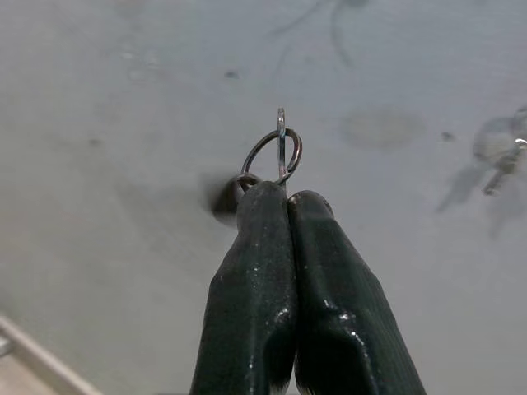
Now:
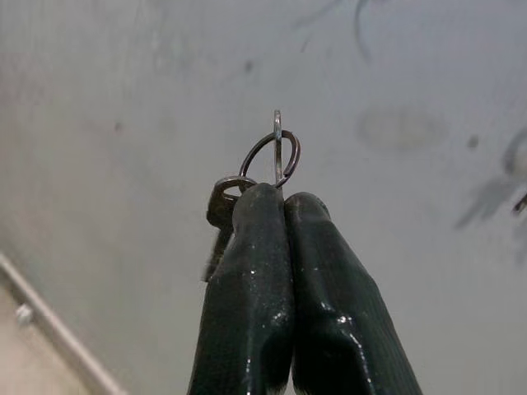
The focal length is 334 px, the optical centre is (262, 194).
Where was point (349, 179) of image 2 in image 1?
[337, 177]
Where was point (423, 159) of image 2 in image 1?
[403, 153]
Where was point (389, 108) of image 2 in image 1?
[370, 109]
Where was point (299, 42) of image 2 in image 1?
[279, 51]
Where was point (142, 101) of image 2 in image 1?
[120, 115]
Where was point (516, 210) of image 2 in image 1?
[488, 193]
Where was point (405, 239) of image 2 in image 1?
[392, 228]
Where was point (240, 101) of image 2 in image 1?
[225, 110]
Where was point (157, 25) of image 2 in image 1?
[131, 38]
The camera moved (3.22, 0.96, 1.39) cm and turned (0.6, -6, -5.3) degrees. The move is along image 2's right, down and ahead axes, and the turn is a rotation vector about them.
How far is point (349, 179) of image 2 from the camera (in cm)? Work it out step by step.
In image 1: (337, 177)
Lens distortion: small
With the camera's turn undone = (337, 177) rotated by (-0.6, 6, 5.3) degrees = (376, 189)
Disparity in x = 376 - 349 = 27 px
Pixels from centre = 376 - 262 = 114 px
Depth = (focal length * move right - pixels from centre * move ahead) / disparity = (334 * 3.22 - 114 * 1.39) / 27 = (1075.48 - 158.46) / 27 = 917.02 / 27 = 34.0 cm
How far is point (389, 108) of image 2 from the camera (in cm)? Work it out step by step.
In image 1: (370, 109)
Lens distortion: small
With the camera's turn undone = (370, 109) rotated by (-0.6, 6, 5.3) degrees = (417, 122)
Disparity in x = 417 - 389 = 28 px
Pixels from centre = 417 - 262 = 155 px
Depth = (focal length * move right - pixels from centre * move ahead) / disparity = (334 * 3.22 - 155 * 1.39) / 28 = (1075.48 - 215.45) / 28 = 860.03 / 28 = 30.7 cm
